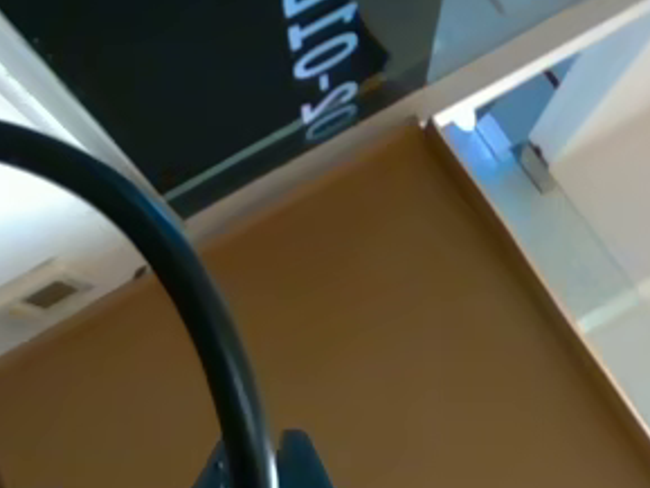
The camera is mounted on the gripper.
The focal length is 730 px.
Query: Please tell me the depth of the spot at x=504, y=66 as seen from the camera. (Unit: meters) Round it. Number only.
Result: 0.96
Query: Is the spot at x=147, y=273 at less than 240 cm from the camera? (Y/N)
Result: Y
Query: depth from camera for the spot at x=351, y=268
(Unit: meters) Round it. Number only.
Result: 1.00
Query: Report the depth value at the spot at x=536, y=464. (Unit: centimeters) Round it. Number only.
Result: 93
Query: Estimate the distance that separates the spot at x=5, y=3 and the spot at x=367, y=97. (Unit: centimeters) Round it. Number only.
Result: 53
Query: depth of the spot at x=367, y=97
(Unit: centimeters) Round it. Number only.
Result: 96
